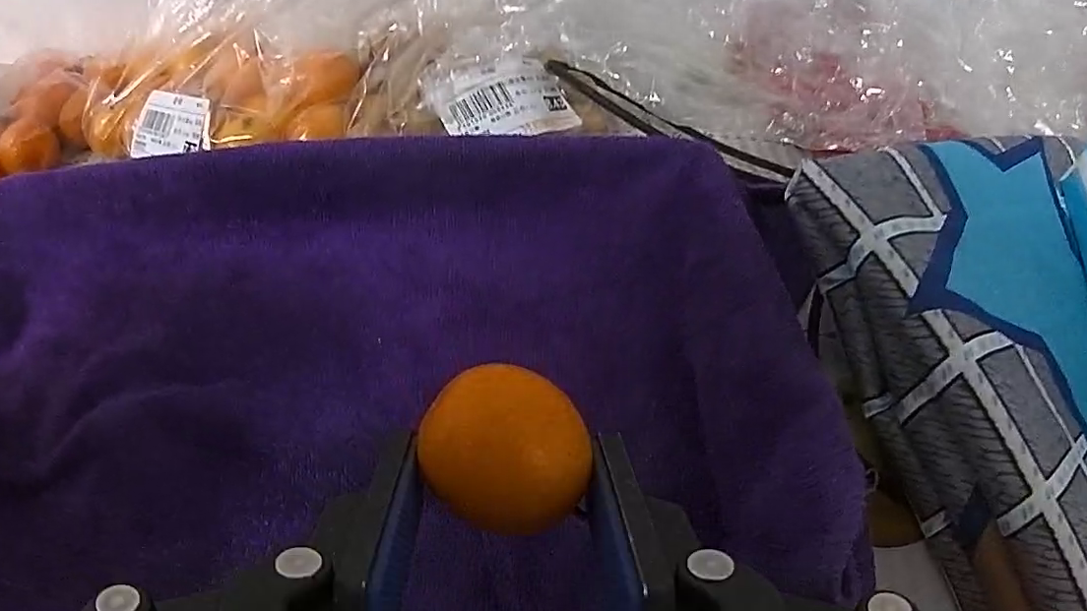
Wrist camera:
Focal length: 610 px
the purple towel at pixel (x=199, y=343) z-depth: 0.19 meters
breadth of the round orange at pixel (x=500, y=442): 0.03 meters
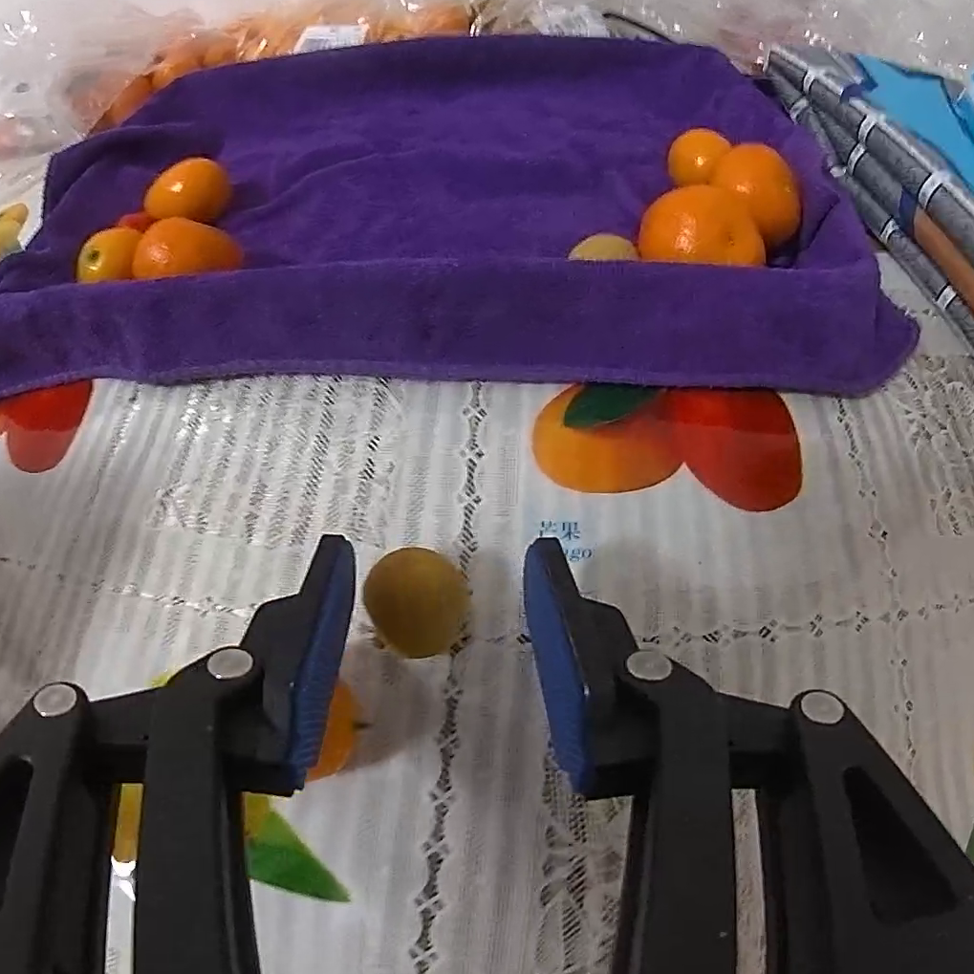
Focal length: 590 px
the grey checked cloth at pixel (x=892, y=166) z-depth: 0.18 meters
